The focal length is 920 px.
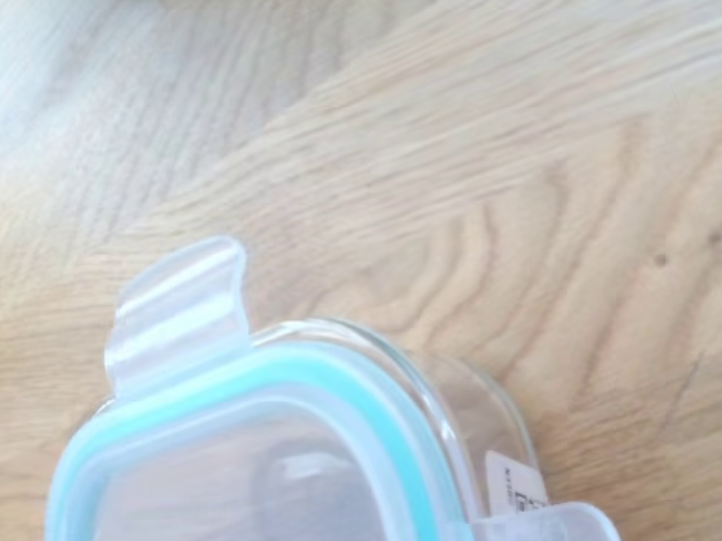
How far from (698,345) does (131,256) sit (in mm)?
189

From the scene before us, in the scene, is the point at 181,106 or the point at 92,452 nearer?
the point at 92,452

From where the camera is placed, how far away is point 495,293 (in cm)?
21.7

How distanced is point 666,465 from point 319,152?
121mm

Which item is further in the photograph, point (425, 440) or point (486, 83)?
point (486, 83)

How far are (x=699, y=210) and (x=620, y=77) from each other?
0.111 feet

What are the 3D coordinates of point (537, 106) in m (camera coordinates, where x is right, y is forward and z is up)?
(0.040, 0.209, 0.037)

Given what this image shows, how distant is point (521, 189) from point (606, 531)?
0.096m

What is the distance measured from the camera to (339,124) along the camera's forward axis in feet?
0.811

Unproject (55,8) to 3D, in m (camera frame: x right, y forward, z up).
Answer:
(-0.107, 0.330, 0.092)

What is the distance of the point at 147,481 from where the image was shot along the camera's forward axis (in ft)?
0.673

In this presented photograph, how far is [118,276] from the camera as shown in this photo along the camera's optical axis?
311mm

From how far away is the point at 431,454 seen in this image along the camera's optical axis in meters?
0.156

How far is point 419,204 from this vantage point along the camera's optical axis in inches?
9.09

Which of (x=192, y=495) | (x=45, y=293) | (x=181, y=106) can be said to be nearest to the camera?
(x=192, y=495)

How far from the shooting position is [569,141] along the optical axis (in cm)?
20.4

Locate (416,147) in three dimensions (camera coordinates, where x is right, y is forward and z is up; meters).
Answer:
(0.014, 0.231, 0.031)

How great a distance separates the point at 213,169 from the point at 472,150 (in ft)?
0.303

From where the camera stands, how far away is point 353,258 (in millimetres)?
245

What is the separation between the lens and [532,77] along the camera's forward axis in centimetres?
21.0

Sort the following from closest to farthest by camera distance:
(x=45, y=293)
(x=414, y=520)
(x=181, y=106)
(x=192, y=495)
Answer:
1. (x=414, y=520)
2. (x=192, y=495)
3. (x=181, y=106)
4. (x=45, y=293)

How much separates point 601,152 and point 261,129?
0.106 meters

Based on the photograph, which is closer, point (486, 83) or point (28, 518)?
point (486, 83)
